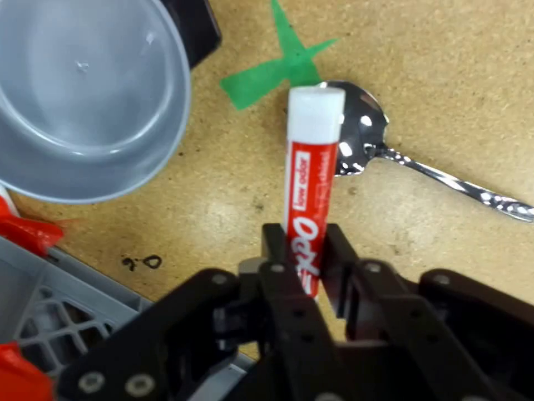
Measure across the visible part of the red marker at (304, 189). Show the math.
Physical span ≈ 1.6 cm
Edge pixels: (285, 188), (329, 192)
Span in pixels = sqrt((329 - 285)^2 + (192 - 188)^2) = 44 px
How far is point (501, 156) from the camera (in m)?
0.311
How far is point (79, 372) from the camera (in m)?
0.084
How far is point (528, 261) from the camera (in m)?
0.368
